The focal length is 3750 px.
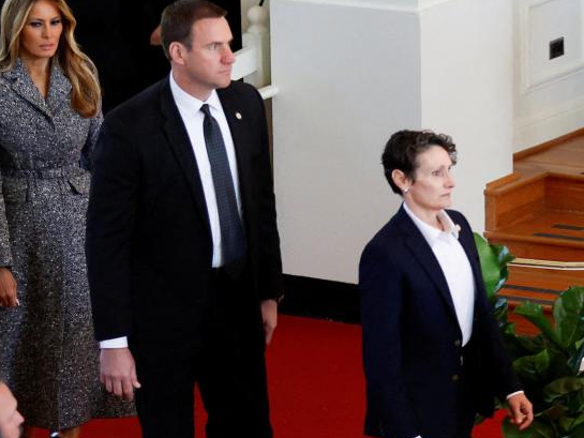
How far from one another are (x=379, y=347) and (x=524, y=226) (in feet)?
20.2

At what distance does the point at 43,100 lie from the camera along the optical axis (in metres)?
10.8

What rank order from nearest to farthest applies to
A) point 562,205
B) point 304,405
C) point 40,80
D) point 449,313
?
point 449,313
point 40,80
point 304,405
point 562,205

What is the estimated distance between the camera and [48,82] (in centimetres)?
1088

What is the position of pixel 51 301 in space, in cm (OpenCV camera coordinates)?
(-71, 24, 1101)

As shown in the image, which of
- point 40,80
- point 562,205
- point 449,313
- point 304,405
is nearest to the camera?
point 449,313

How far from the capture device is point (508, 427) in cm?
1000

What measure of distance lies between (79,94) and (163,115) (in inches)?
57.0

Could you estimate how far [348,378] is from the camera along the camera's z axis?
1347 cm

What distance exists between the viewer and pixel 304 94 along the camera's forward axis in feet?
47.3

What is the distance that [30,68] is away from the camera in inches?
427

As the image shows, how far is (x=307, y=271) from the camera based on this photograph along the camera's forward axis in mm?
14773

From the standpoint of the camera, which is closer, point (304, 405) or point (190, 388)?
point (190, 388)

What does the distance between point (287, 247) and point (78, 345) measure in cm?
382

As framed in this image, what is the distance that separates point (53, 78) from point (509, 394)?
2.09 metres

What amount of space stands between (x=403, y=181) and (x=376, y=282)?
254 mm

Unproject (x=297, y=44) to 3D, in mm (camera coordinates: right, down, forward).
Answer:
(21, -671, 14397)

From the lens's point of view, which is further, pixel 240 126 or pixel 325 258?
pixel 325 258

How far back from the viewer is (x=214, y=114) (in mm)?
9535

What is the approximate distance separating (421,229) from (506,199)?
5937mm

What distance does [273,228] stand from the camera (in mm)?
9721

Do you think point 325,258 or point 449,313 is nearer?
point 449,313

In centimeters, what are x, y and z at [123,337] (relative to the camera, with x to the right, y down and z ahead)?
(-42, 30, 936)
